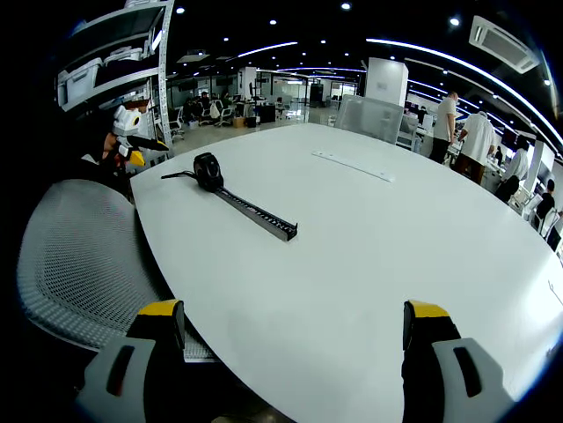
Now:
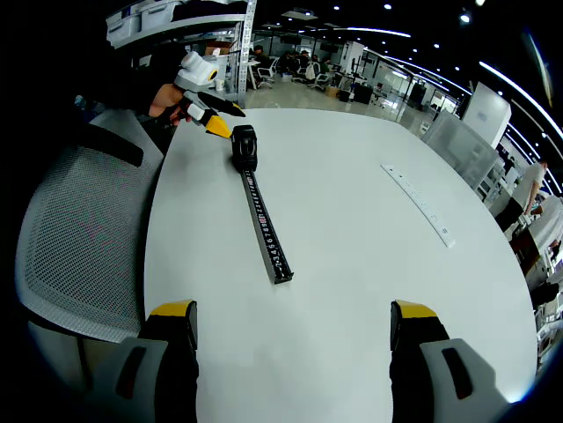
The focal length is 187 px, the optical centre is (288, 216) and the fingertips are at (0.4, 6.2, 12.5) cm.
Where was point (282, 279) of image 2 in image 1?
[291, 235]
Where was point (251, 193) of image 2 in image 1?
[231, 199]
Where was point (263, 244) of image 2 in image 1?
[263, 222]
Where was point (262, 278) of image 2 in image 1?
[273, 242]
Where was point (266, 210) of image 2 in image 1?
[250, 203]
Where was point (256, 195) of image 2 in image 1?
[236, 198]
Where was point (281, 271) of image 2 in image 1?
[288, 229]
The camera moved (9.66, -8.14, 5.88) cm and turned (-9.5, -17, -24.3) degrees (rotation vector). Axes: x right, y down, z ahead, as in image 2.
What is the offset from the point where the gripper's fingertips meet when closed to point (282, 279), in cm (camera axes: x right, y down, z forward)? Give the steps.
Same point in image 1: (291, 235)
Lens distortion: small
Corrected for the turn = (291, 235) rotated by (9.5, 17, 24.3) degrees = (345, 216)
Parallax in x = 345 - 282 = 63 px
Pixels from centre = 345 - 288 = 57 px
Depth = (focal length · move right - pixels from centre · move ahead) / parallax = (187 · 9.66 - 57 · 5.88) / 63 = (1806.42 - 335.16) / 63 = 1471.26 / 63 = 23.4 cm
Right of the camera ≈ -0.8 cm
Down from the camera ≈ 8.3 cm
Offset = (right, down, depth) - fingertips = (-0.8, 8.3, 23.4) - (0.4, 6.2, 12.5) = (-1.2, 2.1, 10.9) cm
Is that point where the fingertips would close? no
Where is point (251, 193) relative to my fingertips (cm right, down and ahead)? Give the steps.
Same point in image 1: (231, 199)
Lens distortion: small
Corrected for the turn = (231, 199) rotated by (9.5, 17, 24.3) degrees = (304, 158)
Parallax in x = 304 - 251 = 53 px
Pixels from centre = 304 - 288 = 16 px
Depth = (focal length · move right - pixels from centre · move ahead) / parallax = (187 · 9.66 - 16 · 5.88) / 53 = (1806.42 - 94.08) / 53 = 1712.34 / 53 = 32.3 cm
Right of the camera ≈ -6.6 cm
Down from the camera ≈ -4.1 cm
Offset = (right, down, depth) - fingertips = (-6.6, -4.1, 32.3) - (0.4, 6.2, 12.5) = (-7.0, -10.3, 19.8) cm
Is that point where the fingertips would close? no
